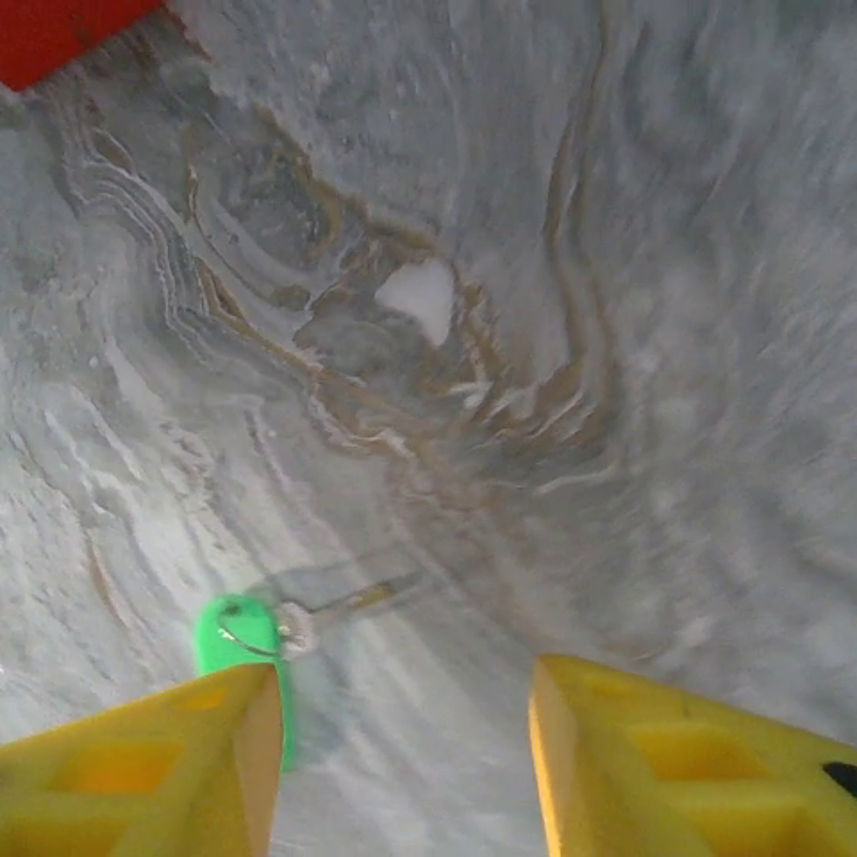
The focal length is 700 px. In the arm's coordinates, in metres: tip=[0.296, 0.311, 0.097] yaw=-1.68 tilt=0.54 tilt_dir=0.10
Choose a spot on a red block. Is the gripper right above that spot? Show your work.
Red block: at (22, 40)
Going straight down, the gripper lands at: (444, 597)
Error right in the image ≈ -0.103 m
Error up in the image ≈ 0.143 m
Image right, in the arm's axes = (cos(yaw), sin(yaw)) = (cos(-1.68), sin(-1.68)) = (-0.109, -0.994)
Image up, in the arm's axes = (-sin(yaw), cos(yaw)) = (0.994, -0.109)
Move = error right · image right + error up · image up = -0.103 · (-0.109, -0.994) + 0.143 · (0.994, -0.109) = (0.153, 0.087) m
New position = tip + move = (0.296, 0.311) + (0.153, 0.087) = (0.449, 0.398) m
Distance to move = √(0.153² + 0.087²) = 0.176 m
Lined up (within 0.02 m)? 0.176 ≥ 0.02, so no
